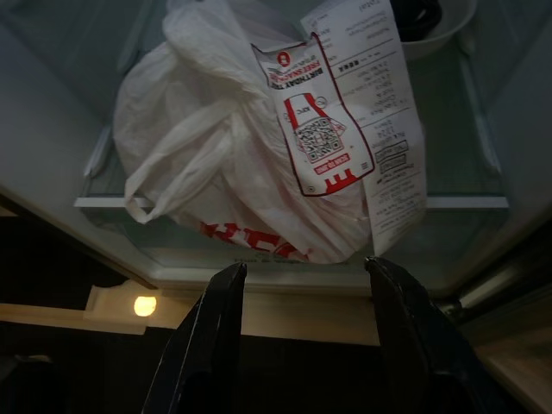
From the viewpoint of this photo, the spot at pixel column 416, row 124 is 24 cm away.
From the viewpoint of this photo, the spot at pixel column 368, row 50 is 22 cm away.
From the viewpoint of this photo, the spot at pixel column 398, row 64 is 22 cm away.
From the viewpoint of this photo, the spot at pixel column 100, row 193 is 40 cm away.
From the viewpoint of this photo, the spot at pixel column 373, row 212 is 25 cm away.
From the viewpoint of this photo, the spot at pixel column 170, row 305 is 65 cm away.
